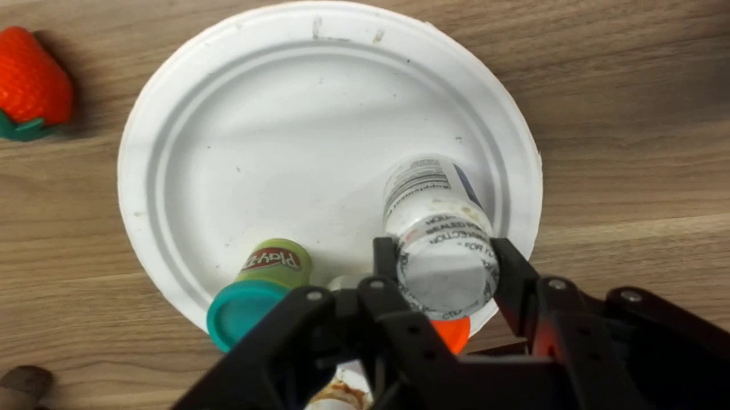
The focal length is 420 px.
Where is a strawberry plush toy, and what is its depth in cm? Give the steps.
Location: (36, 90)
Edge pixels: (36, 40), (36, 139)
Size in pixels = 139 - 40 = 99 px
True size ~ 4.4 cm
Distance from the camera = focal length * true size / size in pixels = 420 * 4.4 / 99 = 18.7 cm
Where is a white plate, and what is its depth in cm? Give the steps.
Location: (317, 90)
Edge pixels: (119, 195), (515, 104)
Size in pixels = sqrt((515 - 119)**2 + (195 - 104)**2) = 406 px
True size ~ 19.9 cm
Distance from the camera = focal length * true size / size in pixels = 420 * 19.9 / 406 = 20.6 cm
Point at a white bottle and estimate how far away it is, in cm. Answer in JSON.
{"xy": [434, 218], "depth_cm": 15.7}
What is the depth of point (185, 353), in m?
0.294
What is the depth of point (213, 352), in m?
0.293
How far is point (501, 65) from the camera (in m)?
0.200
